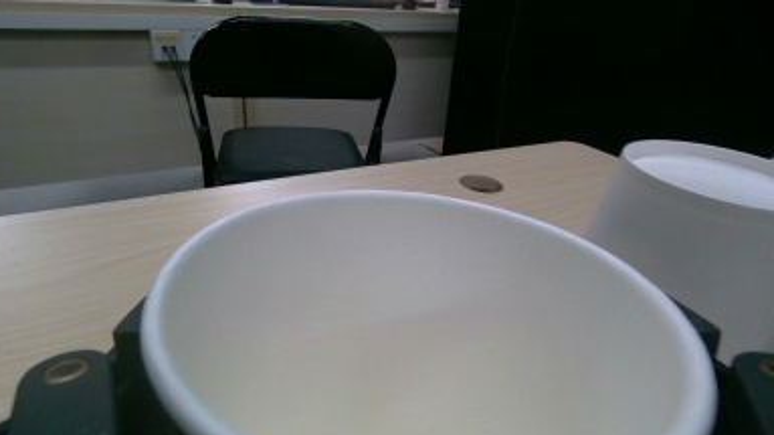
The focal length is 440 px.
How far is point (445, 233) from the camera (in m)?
0.11
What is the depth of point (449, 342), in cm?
10.5
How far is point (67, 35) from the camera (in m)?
1.19
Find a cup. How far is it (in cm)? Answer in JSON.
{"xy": [423, 334], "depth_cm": 10.7}
